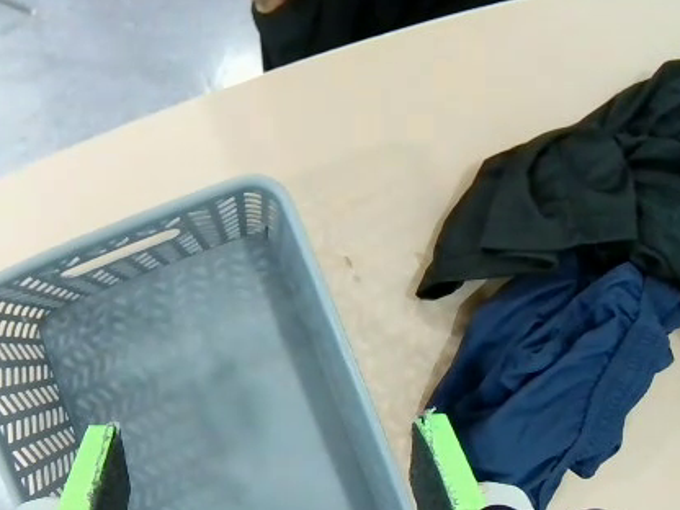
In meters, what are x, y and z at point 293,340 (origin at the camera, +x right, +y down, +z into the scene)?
(-0.035, 0.065, 0.444)

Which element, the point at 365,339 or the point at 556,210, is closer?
the point at 556,210

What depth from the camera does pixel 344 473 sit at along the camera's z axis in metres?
0.437

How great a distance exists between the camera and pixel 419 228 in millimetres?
471

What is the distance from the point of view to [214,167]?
45.9 centimetres

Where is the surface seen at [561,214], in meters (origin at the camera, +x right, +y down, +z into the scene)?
(0.150, -0.028, 0.383)

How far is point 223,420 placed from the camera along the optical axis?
431mm

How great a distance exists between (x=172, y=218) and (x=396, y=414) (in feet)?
0.766

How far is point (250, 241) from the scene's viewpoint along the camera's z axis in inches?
17.72

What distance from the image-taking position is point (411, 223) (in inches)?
18.51

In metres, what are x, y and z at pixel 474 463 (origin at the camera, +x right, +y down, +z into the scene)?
(0.094, 0.141, 0.381)

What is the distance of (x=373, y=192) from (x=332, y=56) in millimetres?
122

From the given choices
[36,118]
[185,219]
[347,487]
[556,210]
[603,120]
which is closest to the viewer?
[185,219]

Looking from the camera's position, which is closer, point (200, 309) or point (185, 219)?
point (185, 219)

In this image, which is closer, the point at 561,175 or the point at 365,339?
the point at 561,175

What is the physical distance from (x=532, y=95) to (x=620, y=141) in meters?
0.102

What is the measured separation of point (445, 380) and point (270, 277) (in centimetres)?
15.4

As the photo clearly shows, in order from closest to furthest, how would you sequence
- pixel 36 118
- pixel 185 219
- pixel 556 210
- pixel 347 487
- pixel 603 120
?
pixel 185 219
pixel 556 210
pixel 347 487
pixel 603 120
pixel 36 118

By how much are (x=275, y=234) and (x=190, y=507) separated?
0.725 ft

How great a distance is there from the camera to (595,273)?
412mm

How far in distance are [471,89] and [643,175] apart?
0.537 feet

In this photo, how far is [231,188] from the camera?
33.4 cm

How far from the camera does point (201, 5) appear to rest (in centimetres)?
139.5
